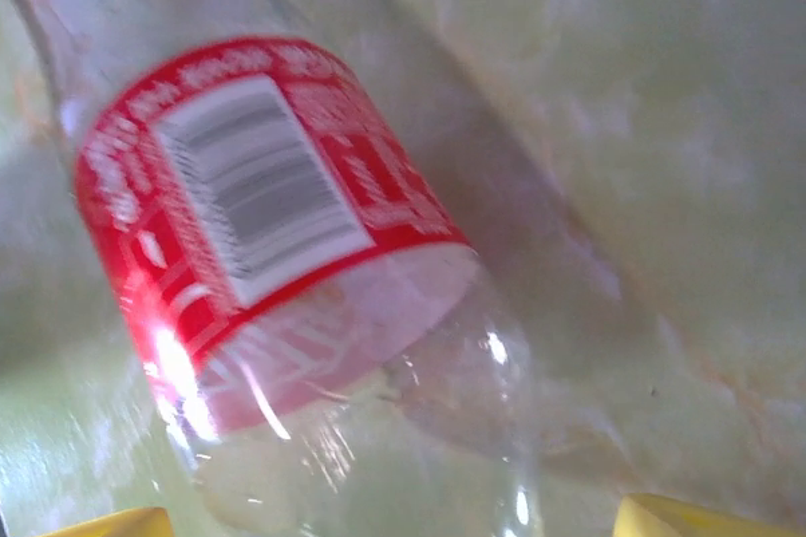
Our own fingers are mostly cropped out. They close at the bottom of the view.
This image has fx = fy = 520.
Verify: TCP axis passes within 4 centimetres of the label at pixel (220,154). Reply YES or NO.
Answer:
NO
